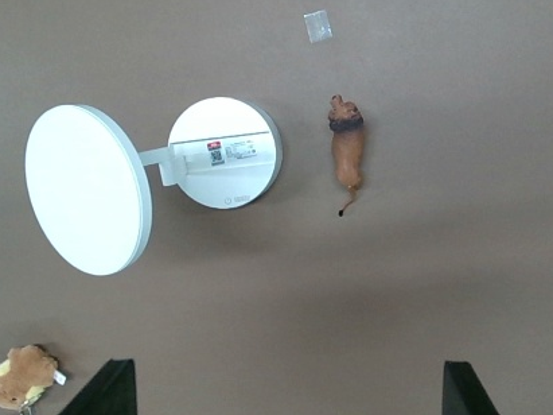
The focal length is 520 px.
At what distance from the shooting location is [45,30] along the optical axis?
600mm

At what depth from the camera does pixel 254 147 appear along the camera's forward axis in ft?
1.80

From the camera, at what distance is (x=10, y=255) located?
658 millimetres

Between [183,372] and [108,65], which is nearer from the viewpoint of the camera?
[108,65]

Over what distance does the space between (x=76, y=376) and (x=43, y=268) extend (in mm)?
138

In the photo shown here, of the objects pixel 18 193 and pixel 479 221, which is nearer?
pixel 479 221

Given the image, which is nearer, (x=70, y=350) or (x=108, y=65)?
(x=108, y=65)

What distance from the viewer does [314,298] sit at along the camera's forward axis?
59.3 centimetres

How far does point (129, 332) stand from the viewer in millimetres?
645

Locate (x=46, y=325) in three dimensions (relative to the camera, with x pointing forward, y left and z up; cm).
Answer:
(66.6, 27.6, -14.1)

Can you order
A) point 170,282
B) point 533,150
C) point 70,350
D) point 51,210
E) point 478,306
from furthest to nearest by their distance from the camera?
point 70,350 > point 170,282 > point 478,306 > point 533,150 > point 51,210

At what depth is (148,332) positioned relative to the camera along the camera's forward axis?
640 mm

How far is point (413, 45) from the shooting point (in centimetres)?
52.4

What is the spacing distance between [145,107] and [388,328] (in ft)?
1.20

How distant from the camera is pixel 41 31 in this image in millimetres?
602

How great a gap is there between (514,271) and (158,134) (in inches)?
16.53

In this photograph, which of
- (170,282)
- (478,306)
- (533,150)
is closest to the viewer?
(533,150)

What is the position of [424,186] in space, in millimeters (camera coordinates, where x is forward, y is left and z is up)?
(547, -159, 23)

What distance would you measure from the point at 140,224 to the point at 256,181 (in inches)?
8.88

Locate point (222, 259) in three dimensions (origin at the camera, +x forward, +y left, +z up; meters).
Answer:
(0.606, 0.060, -0.058)

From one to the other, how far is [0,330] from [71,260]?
14.53 inches

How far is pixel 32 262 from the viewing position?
0.65 meters

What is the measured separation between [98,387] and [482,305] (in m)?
0.50
